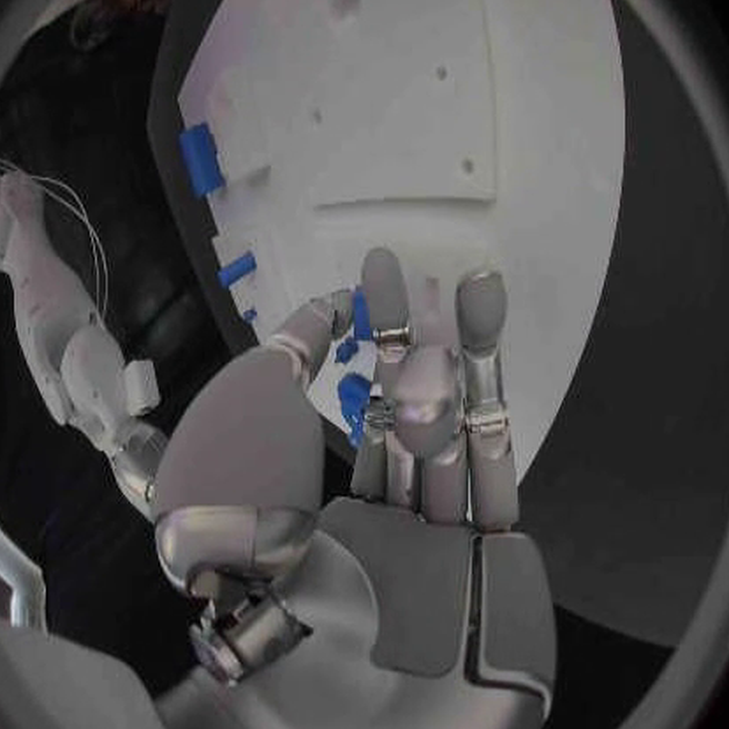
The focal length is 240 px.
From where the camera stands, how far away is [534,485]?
14.1cm

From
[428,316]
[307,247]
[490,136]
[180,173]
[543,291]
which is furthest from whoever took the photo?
[180,173]

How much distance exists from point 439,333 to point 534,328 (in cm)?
4.9

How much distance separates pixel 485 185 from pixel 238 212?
23.2cm

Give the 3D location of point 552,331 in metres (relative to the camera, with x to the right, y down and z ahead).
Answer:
(0.087, -0.012, 0.091)

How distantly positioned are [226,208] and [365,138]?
211 millimetres

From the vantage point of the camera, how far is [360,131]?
9.4 cm

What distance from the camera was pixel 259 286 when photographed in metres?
0.229

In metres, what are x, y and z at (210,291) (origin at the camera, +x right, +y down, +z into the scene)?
(-0.357, -0.138, 0.471)

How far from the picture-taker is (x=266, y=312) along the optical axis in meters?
0.251

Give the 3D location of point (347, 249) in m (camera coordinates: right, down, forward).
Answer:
(-0.010, -0.056, 0.138)

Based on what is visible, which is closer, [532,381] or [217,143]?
[532,381]

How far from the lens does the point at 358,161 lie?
0.103m

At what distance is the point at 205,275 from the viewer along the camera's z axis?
443 millimetres

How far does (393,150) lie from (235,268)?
169 mm

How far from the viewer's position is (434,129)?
2.96 inches

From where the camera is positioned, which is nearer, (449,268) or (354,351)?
(449,268)

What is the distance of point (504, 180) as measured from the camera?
75mm

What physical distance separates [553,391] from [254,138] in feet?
0.742

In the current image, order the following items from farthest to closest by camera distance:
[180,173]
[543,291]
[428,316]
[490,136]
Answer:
[180,173]
[428,316]
[543,291]
[490,136]

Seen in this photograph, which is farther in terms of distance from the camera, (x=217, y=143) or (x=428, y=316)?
(x=217, y=143)

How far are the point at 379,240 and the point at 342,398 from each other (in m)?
0.131

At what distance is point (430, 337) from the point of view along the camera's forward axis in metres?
0.130
